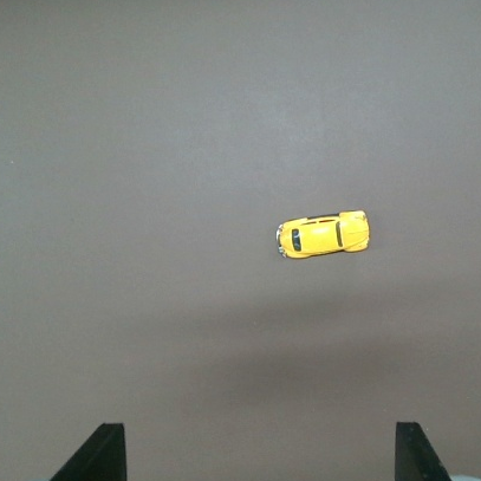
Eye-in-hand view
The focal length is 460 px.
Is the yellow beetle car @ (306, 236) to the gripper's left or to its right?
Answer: Right
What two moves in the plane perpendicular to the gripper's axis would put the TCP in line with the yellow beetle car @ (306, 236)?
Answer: Right 2.8 cm; up 5.3 cm
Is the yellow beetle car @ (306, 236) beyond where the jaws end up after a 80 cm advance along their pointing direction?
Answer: Nope
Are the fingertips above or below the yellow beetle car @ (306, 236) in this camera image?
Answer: Below
